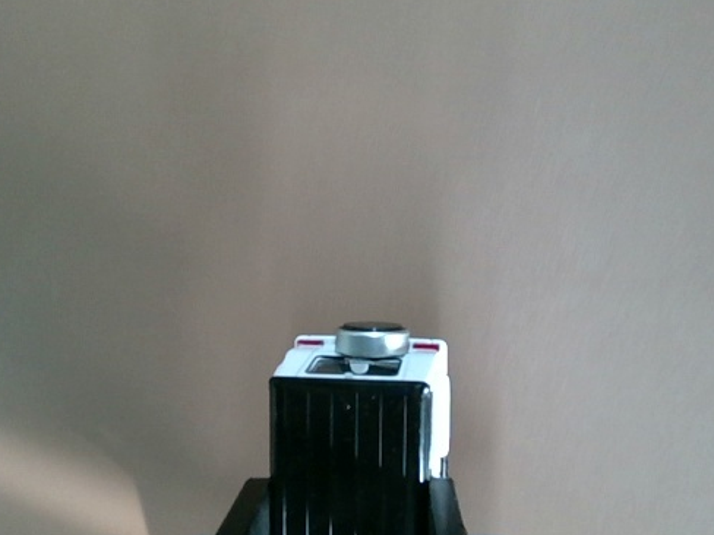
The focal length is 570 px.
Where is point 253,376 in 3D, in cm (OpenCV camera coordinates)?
(-4.1, 4.3, 22.5)

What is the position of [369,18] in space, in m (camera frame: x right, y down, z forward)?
(0.005, -0.098, 0.228)

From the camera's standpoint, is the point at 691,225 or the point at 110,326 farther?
the point at 110,326

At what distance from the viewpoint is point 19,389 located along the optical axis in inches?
9.49

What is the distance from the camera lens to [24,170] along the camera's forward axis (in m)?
0.25

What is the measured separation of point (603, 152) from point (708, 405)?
101 mm

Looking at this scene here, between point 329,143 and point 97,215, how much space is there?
0.10m

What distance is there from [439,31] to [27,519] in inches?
10.26

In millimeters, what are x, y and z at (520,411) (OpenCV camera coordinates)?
(62, 54, 209)

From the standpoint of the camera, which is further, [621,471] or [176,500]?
[176,500]

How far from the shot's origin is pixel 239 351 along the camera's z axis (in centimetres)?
22.7

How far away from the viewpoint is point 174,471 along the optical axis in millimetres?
228

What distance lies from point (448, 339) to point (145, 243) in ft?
0.42

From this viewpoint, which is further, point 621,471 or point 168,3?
point 168,3

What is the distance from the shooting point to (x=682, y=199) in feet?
0.67

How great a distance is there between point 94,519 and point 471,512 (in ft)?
0.50

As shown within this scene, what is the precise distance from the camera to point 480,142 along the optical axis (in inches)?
8.59

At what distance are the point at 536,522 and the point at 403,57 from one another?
0.19 metres

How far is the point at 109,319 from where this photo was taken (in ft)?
0.78

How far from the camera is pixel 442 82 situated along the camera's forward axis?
22.2 centimetres

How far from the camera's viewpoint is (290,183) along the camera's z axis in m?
0.23
